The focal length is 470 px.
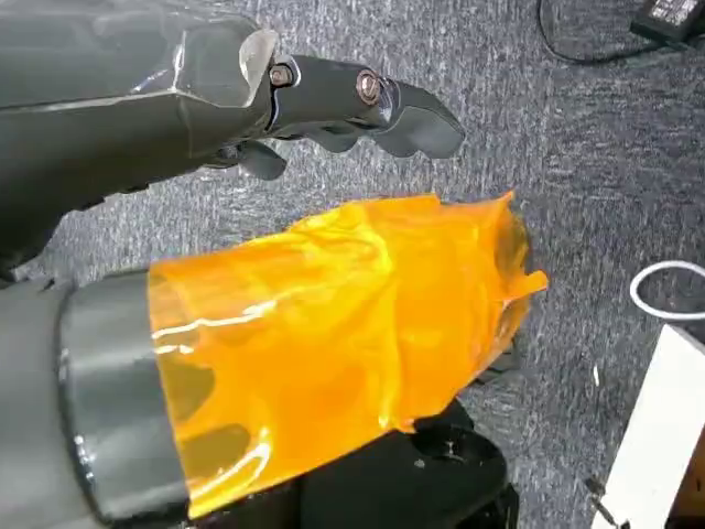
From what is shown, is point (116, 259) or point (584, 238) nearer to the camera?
point (584, 238)

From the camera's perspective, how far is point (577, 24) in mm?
524

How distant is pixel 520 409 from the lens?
0.579 meters

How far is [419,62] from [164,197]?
1.451 feet

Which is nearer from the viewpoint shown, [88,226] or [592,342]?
[592,342]

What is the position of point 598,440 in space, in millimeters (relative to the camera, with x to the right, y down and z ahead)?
(287, 205, 551)

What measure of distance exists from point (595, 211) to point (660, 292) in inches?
4.37

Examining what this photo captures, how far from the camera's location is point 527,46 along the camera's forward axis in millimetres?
544

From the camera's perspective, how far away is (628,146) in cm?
51.5

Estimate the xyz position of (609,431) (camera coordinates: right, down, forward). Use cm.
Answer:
(29.7, 19.3, 54.6)

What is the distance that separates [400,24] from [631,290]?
41.9cm

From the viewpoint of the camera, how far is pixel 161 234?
75.9cm

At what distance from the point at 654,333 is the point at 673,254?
8.9 cm

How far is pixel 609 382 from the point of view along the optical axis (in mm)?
541

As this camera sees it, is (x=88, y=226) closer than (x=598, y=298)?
No

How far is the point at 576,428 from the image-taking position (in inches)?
21.96

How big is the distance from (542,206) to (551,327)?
0.468ft

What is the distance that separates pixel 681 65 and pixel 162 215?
71.1 centimetres

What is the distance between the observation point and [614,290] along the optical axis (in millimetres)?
531

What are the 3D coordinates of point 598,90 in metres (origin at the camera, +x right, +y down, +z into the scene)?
(0.271, -0.191, 0.521)

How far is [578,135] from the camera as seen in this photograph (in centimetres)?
53.2
